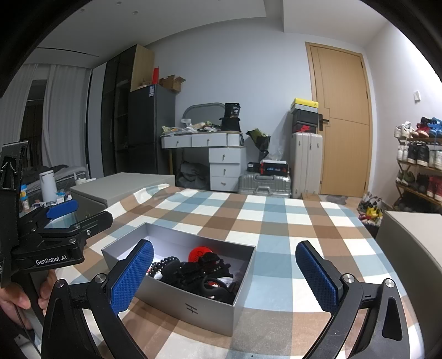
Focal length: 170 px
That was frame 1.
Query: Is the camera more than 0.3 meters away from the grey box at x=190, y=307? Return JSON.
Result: {"result": false}
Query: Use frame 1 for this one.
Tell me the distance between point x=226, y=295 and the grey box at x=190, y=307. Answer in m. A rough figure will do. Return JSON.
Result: {"result_m": 0.04}
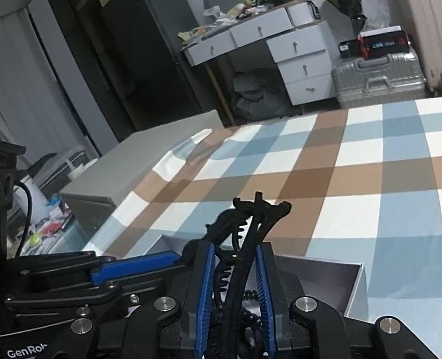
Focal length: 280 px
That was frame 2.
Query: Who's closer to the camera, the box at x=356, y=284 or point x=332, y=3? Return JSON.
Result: {"result": "box at x=356, y=284"}
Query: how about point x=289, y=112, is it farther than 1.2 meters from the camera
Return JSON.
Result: {"result": true}
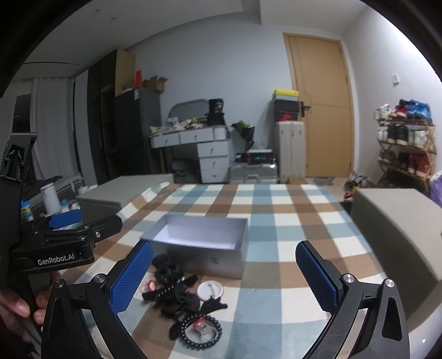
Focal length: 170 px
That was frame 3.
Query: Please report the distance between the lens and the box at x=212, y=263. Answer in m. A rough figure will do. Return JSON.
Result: {"result_m": 0.25}
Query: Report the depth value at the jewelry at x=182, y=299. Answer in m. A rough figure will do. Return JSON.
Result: {"result_m": 0.18}
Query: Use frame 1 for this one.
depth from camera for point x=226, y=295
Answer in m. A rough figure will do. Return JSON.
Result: {"result_m": 0.16}
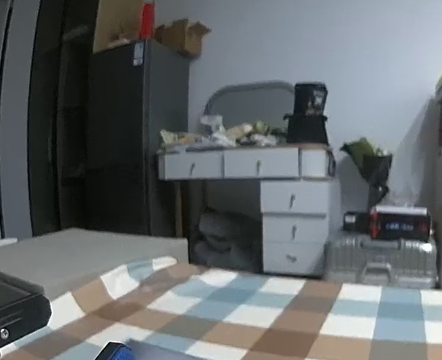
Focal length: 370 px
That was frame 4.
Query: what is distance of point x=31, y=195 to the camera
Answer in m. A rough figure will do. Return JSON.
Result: {"result_m": 2.73}
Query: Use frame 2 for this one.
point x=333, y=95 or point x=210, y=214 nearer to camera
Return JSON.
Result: {"result": "point x=210, y=214"}
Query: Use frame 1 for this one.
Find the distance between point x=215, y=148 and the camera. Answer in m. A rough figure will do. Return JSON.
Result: {"result_m": 1.73}
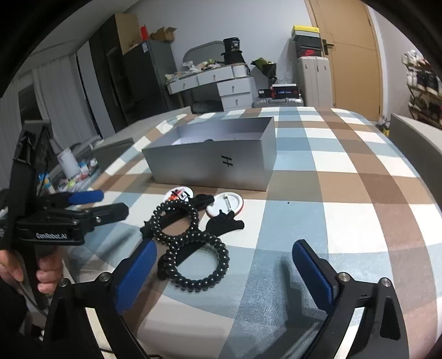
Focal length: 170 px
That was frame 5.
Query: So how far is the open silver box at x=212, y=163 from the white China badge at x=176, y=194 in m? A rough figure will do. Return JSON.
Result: {"result_m": 0.06}
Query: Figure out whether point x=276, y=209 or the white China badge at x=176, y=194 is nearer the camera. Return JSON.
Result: {"result": "point x=276, y=209"}
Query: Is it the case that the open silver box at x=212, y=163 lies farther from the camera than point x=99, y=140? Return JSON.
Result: {"result": false}
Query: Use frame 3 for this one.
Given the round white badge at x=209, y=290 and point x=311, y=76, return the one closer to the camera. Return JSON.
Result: {"result": "round white badge at x=209, y=290"}
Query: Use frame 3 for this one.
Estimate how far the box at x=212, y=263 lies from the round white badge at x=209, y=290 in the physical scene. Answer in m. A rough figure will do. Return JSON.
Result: {"result_m": 0.05}
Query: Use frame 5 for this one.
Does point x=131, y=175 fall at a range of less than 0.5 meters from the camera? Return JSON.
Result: {"result": true}
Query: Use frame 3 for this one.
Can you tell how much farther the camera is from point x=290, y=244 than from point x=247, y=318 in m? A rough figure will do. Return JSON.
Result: {"result_m": 0.14}
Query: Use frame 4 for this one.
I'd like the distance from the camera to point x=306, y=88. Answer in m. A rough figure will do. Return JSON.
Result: {"result_m": 1.76}
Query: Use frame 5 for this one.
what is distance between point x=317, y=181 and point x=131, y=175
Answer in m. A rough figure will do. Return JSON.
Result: {"result_m": 0.34}
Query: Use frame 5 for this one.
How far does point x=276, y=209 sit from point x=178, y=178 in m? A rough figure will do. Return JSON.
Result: {"result_m": 0.14}
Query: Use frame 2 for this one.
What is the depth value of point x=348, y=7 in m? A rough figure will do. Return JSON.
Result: {"result_m": 1.35}
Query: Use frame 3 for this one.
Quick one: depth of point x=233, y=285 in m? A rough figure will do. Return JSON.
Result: {"result_m": 0.24}
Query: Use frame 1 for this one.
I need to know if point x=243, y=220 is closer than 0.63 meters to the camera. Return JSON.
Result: {"result": true}
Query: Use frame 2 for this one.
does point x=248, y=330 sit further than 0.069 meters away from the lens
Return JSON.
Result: {"result": true}
